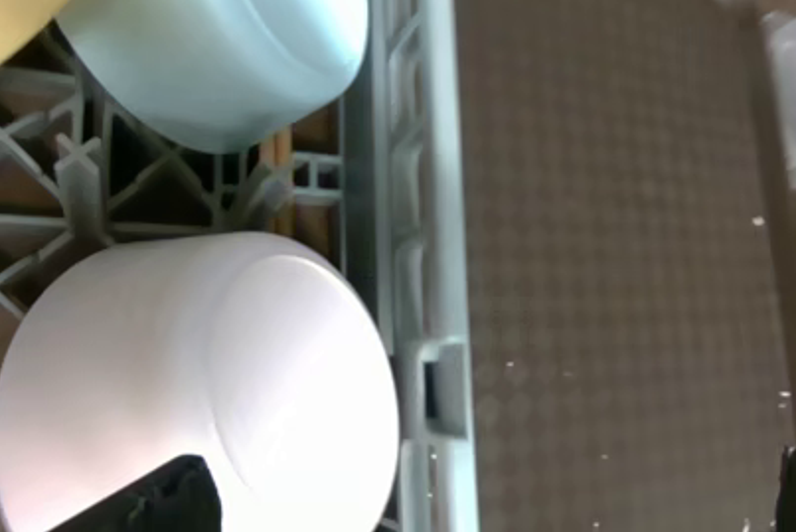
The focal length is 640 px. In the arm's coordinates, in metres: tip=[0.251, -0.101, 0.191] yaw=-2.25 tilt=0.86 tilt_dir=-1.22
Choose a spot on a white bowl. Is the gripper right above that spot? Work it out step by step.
White bowl: pixel (210, 418)
Spot straight below the gripper: (312, 454)
Error right in the picture ≈ -0.028 m
Error up in the picture ≈ 0.008 m
Picture right, in the arm's axes = (cos(yaw), sin(yaw)) = (cos(-2.25), sin(-2.25)) = (-0.628, -0.778)
Picture up, in the arm's axes = (-sin(yaw), cos(yaw)) = (0.778, -0.628)
Move = error right × picture right + error up × picture up = -0.028 × (-0.628, -0.778) + 0.008 × (0.778, -0.628) = (0.024, 0.017) m
Target = tip + move = (0.251, -0.101) + (0.024, 0.017) = (0.275, -0.084) m
Length of the move = √(0.024² + 0.017²) = 0.029 m
Lined up (within 0.02 m)? 0.029 ≥ 0.02, so no
